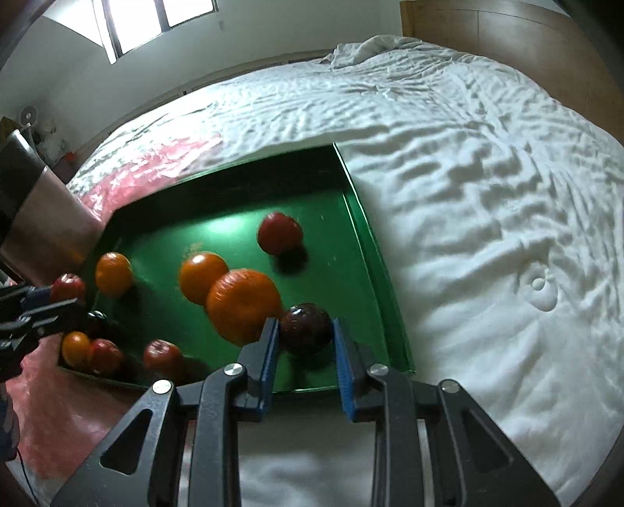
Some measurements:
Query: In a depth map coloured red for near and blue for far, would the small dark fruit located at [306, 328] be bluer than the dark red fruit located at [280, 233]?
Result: no
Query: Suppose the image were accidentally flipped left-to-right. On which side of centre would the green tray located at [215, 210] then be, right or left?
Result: right
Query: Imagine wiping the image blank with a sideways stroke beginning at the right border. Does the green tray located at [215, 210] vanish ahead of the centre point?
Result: no
